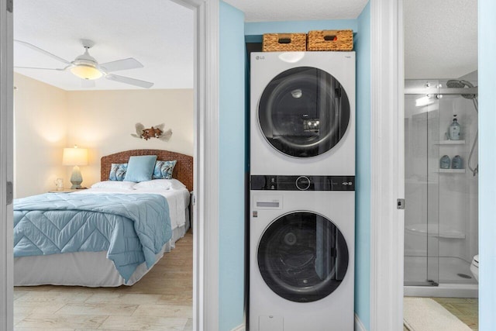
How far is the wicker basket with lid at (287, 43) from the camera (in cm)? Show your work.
Endpoints: (262, 42), (306, 42)
Real span ≈ 29.8 cm
Span in pixels = 306 − 262 = 44 px
Focal length ≈ 290 px
Distance from the camera = focal length × real span ÷ span in pixels = 290 × 29.8 ÷ 44 = 196.4 cm
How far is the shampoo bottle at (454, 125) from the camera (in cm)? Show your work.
Endpoints: (454, 114), (454, 140)
Real span ≈ 23.2 cm
Span in pixels = 140 − 114 = 26 px
Distance from the camera = focal length × real span ÷ span in pixels = 290 × 23.2 ÷ 26 = 258.8 cm
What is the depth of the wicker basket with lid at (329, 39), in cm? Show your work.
Endpoints: (306, 40), (353, 40)
Real span ≈ 30.9 cm
Span in pixels = 353 − 306 = 47 px
Distance from the camera = focal length × real span ÷ span in pixels = 290 × 30.9 ÷ 47 = 190.7 cm
